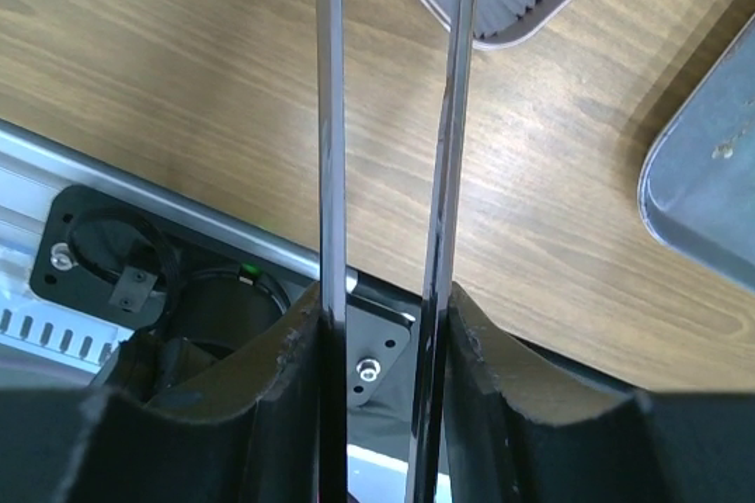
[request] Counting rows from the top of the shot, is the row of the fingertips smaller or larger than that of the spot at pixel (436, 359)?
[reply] smaller
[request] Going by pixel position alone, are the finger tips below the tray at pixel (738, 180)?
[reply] yes
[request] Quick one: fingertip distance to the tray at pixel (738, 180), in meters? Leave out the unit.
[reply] 0.234
